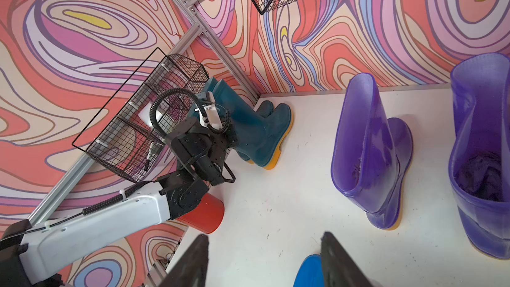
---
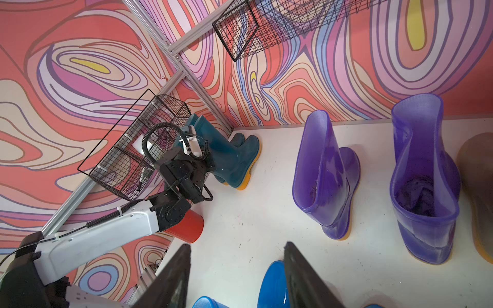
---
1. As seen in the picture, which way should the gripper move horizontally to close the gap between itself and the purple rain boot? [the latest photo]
Right.
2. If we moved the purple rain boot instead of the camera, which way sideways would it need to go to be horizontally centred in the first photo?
Left.
